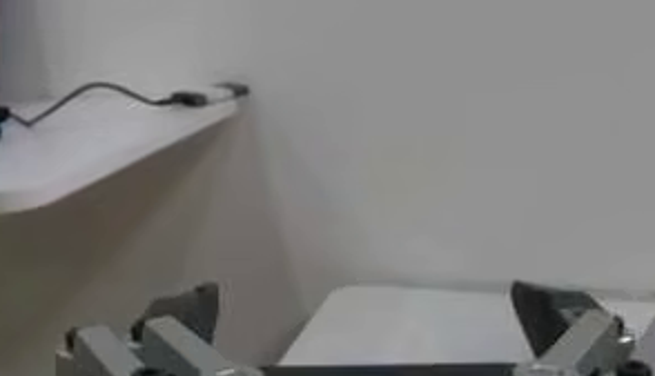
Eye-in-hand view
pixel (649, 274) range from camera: 70 cm.
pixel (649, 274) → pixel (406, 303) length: 23 cm.
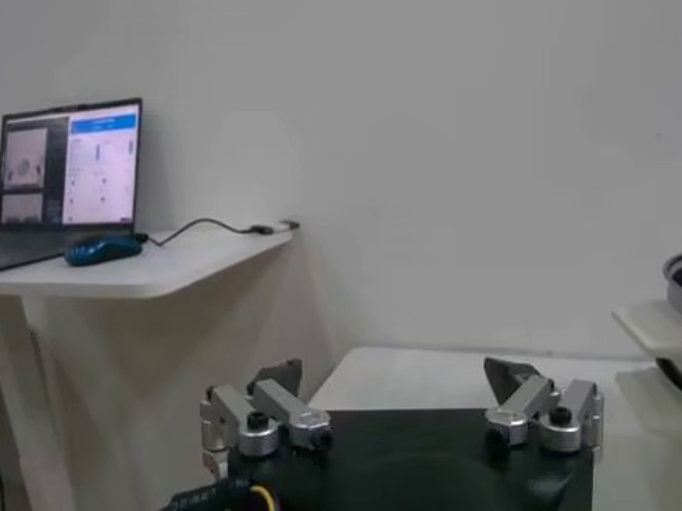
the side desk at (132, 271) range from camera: 56 cm.
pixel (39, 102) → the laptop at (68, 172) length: 20 cm.
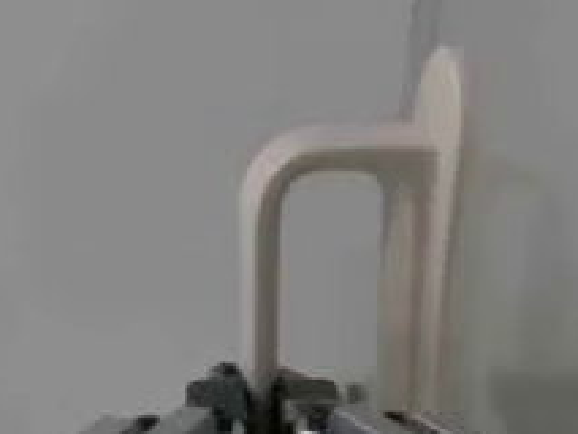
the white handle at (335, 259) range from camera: 62 cm.
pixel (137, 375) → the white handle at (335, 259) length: 18 cm.
